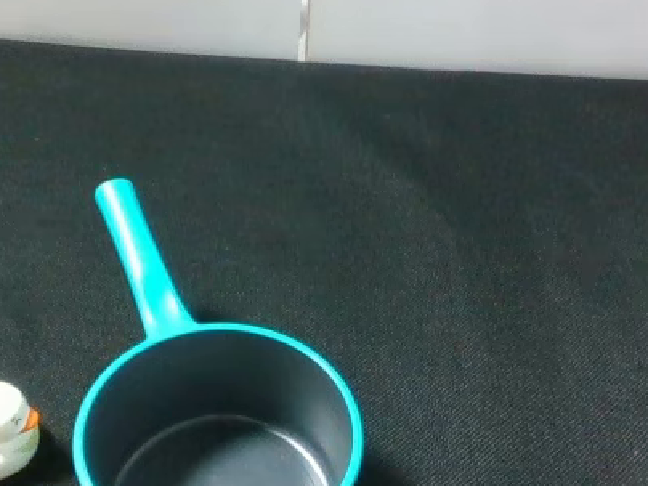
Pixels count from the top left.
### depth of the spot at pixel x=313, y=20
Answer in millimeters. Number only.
665

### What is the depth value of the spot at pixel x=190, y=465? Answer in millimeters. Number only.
423

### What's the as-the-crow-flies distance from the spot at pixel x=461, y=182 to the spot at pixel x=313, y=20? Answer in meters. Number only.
0.163

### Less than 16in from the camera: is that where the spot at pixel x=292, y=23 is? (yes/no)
No.

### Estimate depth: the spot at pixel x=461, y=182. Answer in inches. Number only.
23.1

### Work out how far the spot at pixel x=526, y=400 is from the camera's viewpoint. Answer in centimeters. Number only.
47.1

